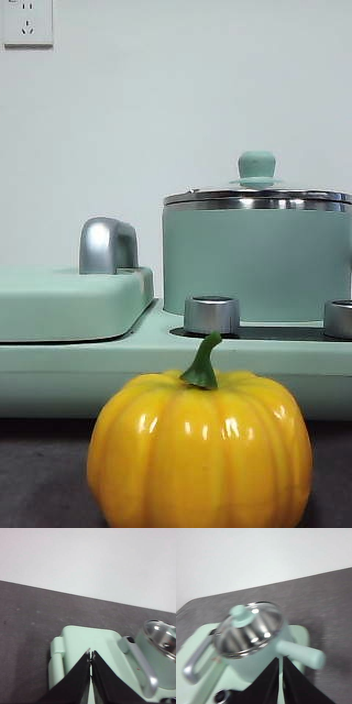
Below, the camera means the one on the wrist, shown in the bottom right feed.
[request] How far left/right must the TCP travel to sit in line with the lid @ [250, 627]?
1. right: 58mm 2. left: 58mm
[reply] 2.
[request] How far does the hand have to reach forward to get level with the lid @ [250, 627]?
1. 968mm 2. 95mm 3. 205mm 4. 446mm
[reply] 3.
